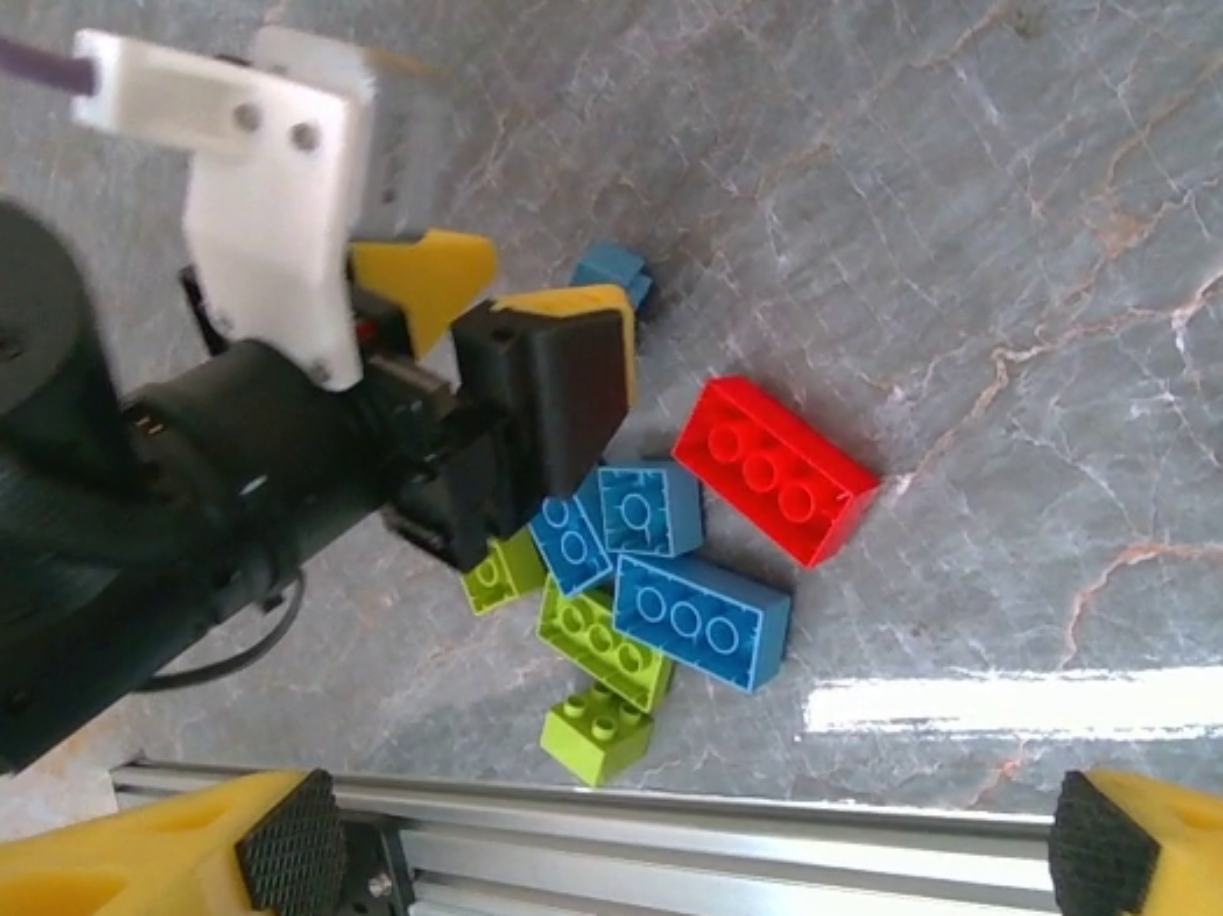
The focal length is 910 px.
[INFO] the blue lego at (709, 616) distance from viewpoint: 323 millimetres
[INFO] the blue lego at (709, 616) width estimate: 37 millimetres
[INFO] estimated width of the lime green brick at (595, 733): 38 millimetres
